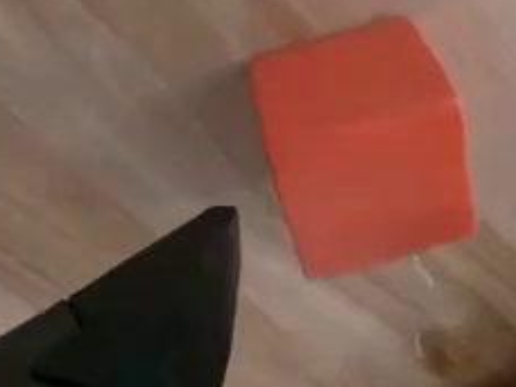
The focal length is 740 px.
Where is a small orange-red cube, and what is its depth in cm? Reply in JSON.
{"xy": [358, 143], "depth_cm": 11.2}
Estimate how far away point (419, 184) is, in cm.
11.8
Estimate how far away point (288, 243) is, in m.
0.16
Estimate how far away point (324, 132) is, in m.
0.11
